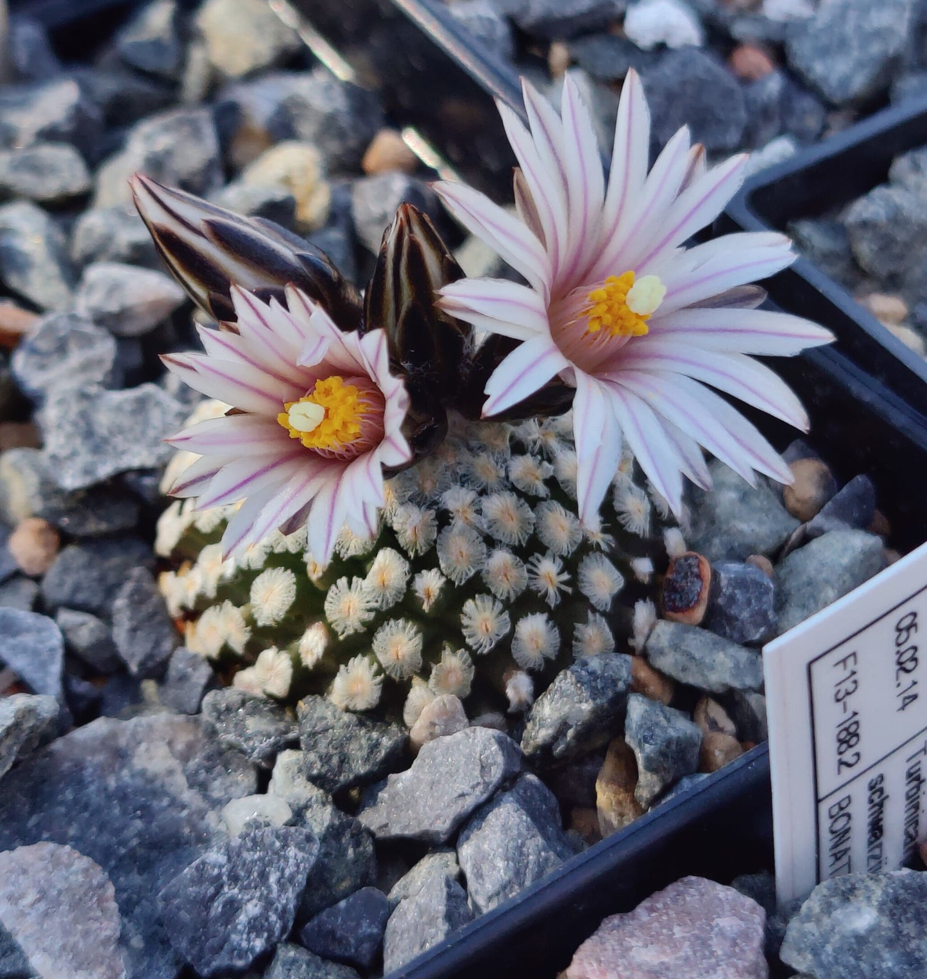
Query: What's the depth to the flower center located at 328,414?
Result: 107 millimeters.
Query: Tell me how far into the scene the pink-striped petal located at 523,374 sits, measured from the camera.
Result: 100 millimeters.
Query: Planning a pinch grasp: is the white flower located at 631,297 narrower than the 44 millimeters finger gap? True or false?
Result: True.
